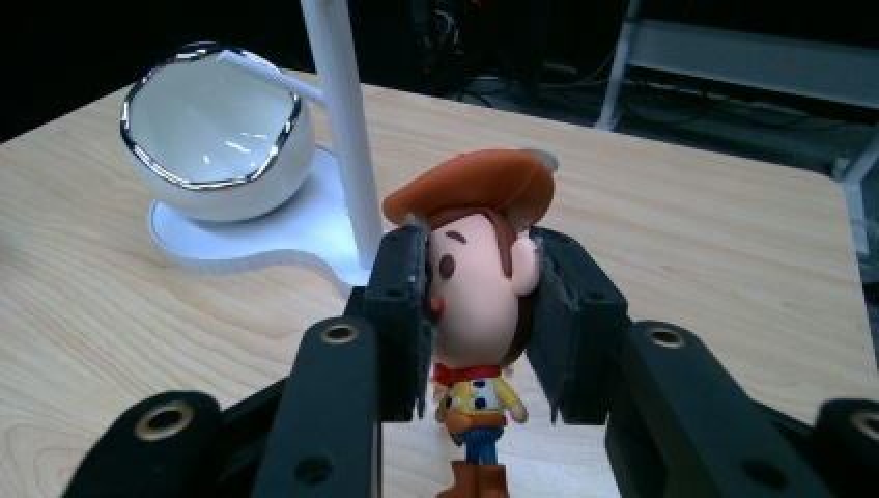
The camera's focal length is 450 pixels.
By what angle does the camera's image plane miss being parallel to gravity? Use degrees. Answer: 44
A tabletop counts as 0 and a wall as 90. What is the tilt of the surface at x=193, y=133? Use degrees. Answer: 77
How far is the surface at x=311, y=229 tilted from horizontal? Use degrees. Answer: 1
